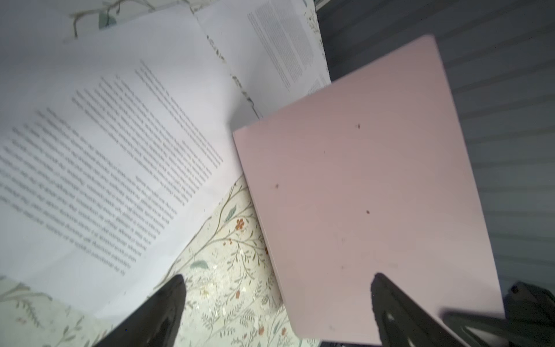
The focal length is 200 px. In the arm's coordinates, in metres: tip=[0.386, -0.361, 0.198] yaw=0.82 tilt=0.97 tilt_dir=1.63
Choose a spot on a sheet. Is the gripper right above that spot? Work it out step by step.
Sheet: pixel (120, 168)
Where the gripper would land: (160, 242)
Offset right in the picture: about -0.044 m
Offset up in the picture: about 0.074 m
Picture right, in the arm's axes = (cos(yaw), sin(yaw)) = (cos(0.82), sin(0.82)) = (0.682, 0.731)
Picture up, in the arm's axes = (-sin(yaw), cos(yaw)) = (-0.731, 0.682)
Move = offset right * picture right + offset up * picture up = -0.044 * (0.682, 0.731) + 0.074 * (-0.731, 0.682) = (-0.084, 0.018) m
Target = tip + move = (0.386, -0.361) + (-0.084, 0.018) = (0.302, -0.343) m
Length of the move = sqrt((-0.084)^2 + 0.018^2) = 0.086 m
Lined up (within 0.02 m)? 0.086 >= 0.02, so no
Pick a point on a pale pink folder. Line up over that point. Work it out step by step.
Pale pink folder: pixel (355, 162)
Where the gripper would land: (160, 242)
Offset right in the picture: about 0.124 m
Offset up in the picture: about 0.079 m
Picture right, in the arm's axes = (cos(yaw), sin(yaw)) = (cos(0.82), sin(0.82)) = (0.682, 0.731)
Picture up, in the arm's axes = (-sin(yaw), cos(yaw)) = (-0.731, 0.682)
Move = offset right * picture right + offset up * picture up = 0.124 * (0.682, 0.731) + 0.079 * (-0.731, 0.682) = (0.027, 0.145) m
Target = tip + move = (0.386, -0.361) + (0.027, 0.145) = (0.413, -0.216) m
Length of the move = sqrt(0.027^2 + 0.145^2) = 0.147 m
Lined up before moving (within 0.02 m)? 0.147 >= 0.02, so no
